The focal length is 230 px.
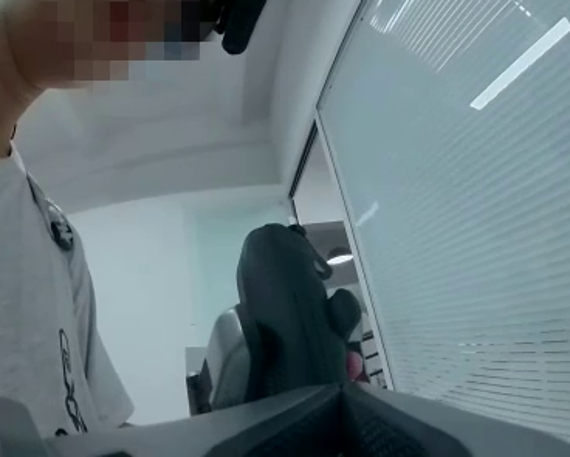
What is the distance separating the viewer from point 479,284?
41.1 cm

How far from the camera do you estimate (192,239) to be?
1949 millimetres

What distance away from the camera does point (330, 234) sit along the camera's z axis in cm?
212.2

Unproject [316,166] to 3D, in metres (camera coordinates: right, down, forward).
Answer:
(0.230, -0.474, 1.774)

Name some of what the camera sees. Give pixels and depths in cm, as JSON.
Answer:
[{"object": "case", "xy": [282, 304], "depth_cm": 12.0}]

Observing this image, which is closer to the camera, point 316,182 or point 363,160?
point 363,160

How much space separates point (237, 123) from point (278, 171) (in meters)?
0.805

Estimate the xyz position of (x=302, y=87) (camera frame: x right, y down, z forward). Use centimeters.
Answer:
(8.4, -92.4, 146.4)

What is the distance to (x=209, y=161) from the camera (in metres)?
2.370

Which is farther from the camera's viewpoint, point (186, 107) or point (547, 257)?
point (186, 107)

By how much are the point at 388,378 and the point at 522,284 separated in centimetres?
72.7

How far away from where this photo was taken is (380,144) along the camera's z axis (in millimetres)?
774

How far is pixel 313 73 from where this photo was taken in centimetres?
127.6

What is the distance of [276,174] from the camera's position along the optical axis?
7.655 feet

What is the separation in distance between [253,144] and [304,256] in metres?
2.568

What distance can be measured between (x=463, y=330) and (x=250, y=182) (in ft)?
6.896

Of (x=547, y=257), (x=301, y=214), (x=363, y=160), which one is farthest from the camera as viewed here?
(x=301, y=214)

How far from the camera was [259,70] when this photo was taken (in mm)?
2157
